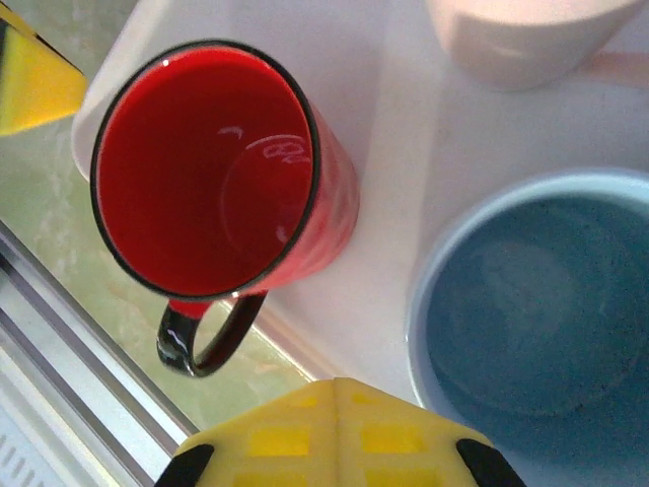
### camera to the red cup @ column 218, row 167 distance pls
In cm, please.
I'd estimate 20.0 cm.

### From where the camera is, is the light blue cup @ column 537, row 305 the more distant one compared to the black handle @ column 178, row 340? Write 1 for yes and 0 for no.
1

### Find out if the spot at column 166, row 97 is farther than 40 cm from the camera
Write 1 for yes and 0 for no.
0

### How much distance separates the camera from the spot at column 569, row 238, in cm?
Roughly 17.0 cm.

### what is distance between the red cup @ column 218, row 167 and the light blue cup @ column 537, row 305
In cm, please.
approx 16.5 cm

### Work out how far the black handle @ column 178, row 340 is from the spot at column 18, row 202. In cm, please.
approx 22.0 cm

